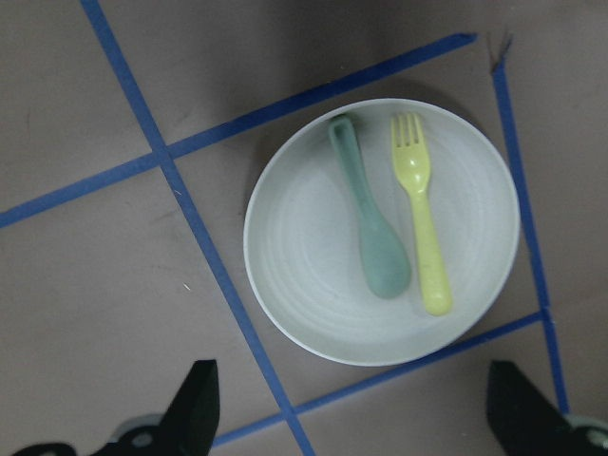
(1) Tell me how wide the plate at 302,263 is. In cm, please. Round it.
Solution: I'd say 20 centimetres.
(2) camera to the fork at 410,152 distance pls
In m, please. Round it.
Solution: The fork at 410,152 sits about 0.29 metres away.
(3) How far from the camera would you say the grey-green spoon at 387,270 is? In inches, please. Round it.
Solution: Maybe 13 inches.
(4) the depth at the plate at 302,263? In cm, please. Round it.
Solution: Depth: 31 centimetres.
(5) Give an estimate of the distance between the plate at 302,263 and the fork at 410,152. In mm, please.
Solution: Estimated: 107 millimetres.
